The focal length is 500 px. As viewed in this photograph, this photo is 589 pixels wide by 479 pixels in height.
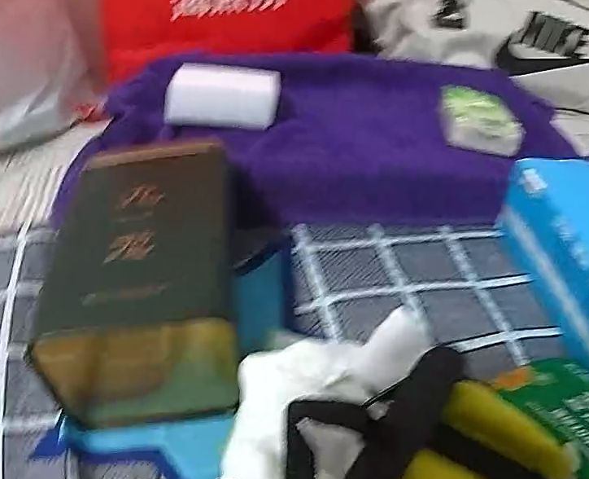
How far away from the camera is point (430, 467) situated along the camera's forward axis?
0.144 metres

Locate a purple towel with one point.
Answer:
[351,149]

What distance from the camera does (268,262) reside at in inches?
10.43

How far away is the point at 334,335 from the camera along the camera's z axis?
22.7 cm

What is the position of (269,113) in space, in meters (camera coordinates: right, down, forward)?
(-0.021, -0.095, 0.372)

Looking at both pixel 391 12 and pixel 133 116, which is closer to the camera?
pixel 133 116

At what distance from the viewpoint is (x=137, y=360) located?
168 mm

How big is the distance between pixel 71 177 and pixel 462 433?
240mm

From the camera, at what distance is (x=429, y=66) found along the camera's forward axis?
43.2 centimetres

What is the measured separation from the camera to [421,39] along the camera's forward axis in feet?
1.447

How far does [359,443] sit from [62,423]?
13.0cm

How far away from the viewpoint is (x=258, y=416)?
155mm

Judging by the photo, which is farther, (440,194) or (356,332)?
(440,194)

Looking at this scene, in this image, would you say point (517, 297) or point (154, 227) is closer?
point (154, 227)

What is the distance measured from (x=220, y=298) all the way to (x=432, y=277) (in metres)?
0.134

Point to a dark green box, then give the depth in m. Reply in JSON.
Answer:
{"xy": [140, 287], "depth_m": 0.169}

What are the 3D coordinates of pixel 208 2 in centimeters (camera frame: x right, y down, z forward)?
(-8.3, -20.9, 40.2)

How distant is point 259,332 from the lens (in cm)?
23.0

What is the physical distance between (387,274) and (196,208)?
10.9 centimetres
